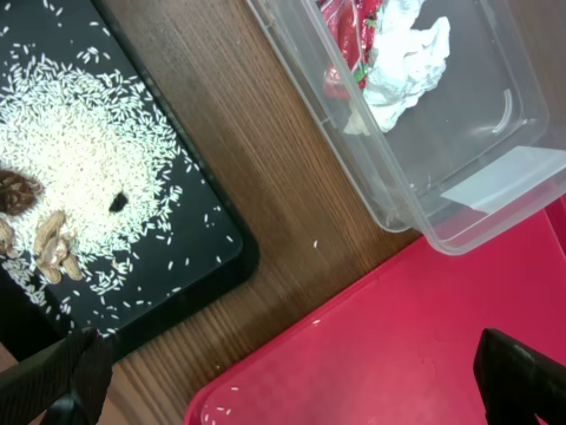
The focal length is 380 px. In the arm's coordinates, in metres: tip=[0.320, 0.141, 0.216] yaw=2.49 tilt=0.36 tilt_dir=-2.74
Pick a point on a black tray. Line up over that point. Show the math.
Black tray: pixel (26, 326)
Where the gripper would land: (241, 216)
Offset right in the image ≈ -0.167 m
Offset up in the image ≈ -0.083 m
Image right, in the arm's axes = (cos(yaw), sin(yaw)) = (cos(2.49), sin(2.49)) = (-0.795, 0.606)
Image up, in the arm's axes = (-sin(yaw), cos(yaw)) = (-0.606, -0.795)
Move = offset right × image right + offset up × image up = -0.167 × (-0.795, 0.606) + (-0.083) × (-0.606, -0.795) = (0.183, -0.035) m
Target = tip + move = (0.320, 0.141) + (0.183, -0.035) = (0.503, 0.106) m
Length of the move = √(0.183² + (-0.035)²) = 0.186 m
Lined up to begin with (within 0.02 m)? 0.186 ≥ 0.02, so no
